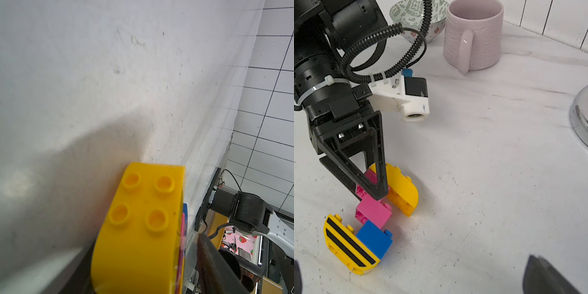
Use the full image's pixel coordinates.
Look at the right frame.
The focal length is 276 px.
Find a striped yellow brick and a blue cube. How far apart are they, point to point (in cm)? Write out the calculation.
Striped yellow brick: at (346, 250), depth ≈ 26.0 cm
Blue cube: at (374, 237), depth ≈ 27.0 cm
Offset across the image ≈ 2.6 cm
Depth offset = 27.0 - 26.0 = 1.0 cm
Total distance = √(offset across the image² + depth offset²) = √(2.6² + 1.0²) = 2.8 cm
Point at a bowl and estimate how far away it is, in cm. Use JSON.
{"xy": [413, 8], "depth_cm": 56.4}
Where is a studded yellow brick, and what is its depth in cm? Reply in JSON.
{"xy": [401, 190], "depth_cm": 30.4}
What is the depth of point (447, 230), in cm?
29.8
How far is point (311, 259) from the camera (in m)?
0.29
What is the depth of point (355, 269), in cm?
26.6
